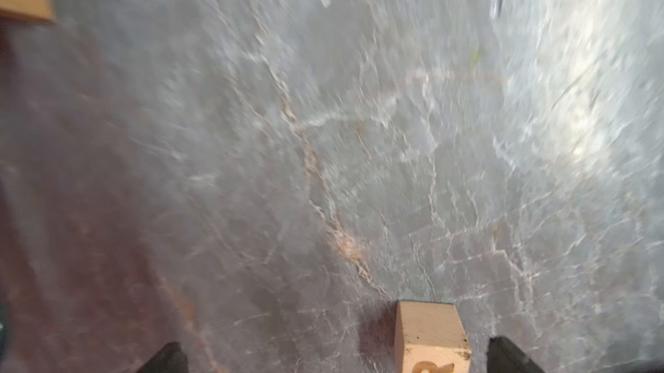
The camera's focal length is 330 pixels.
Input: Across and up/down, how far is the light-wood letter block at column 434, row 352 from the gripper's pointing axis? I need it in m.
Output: 0.043 m to the right, 0.047 m down
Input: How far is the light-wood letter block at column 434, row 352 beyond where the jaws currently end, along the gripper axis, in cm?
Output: approx. 3.5 cm
